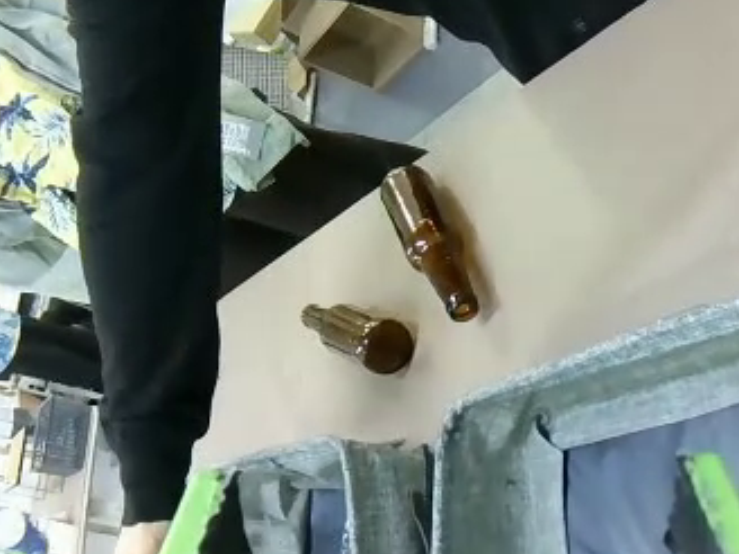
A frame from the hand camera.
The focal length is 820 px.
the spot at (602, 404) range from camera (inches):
20
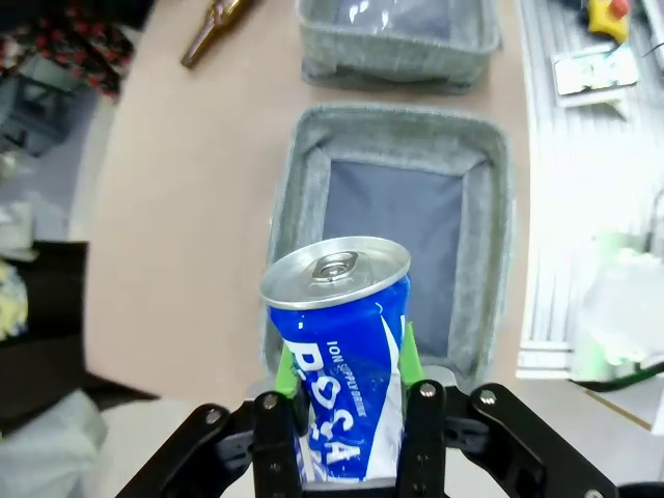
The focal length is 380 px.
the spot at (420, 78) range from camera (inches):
15
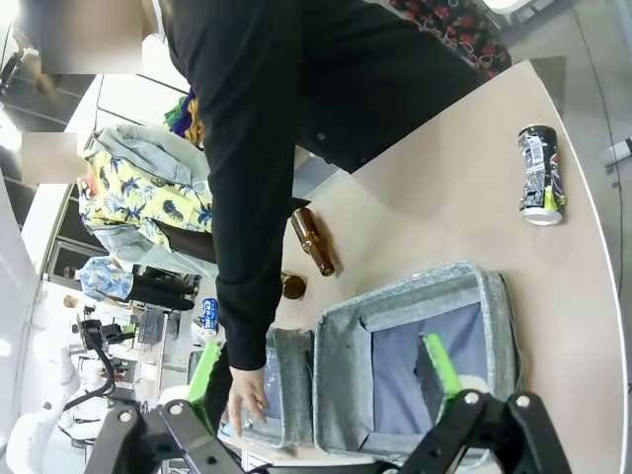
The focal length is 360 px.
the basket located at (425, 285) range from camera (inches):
16
